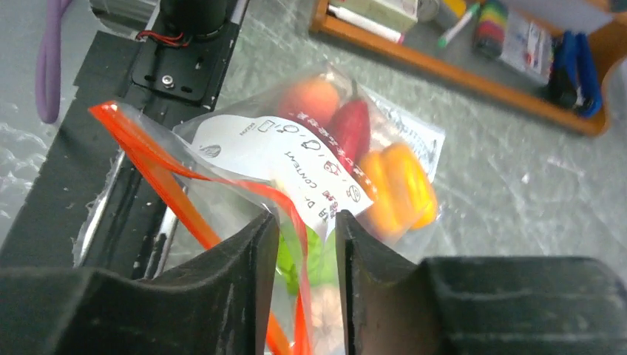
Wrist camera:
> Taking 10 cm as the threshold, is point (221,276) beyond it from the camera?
no
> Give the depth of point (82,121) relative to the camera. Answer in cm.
29.1
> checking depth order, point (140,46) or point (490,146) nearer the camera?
point (140,46)
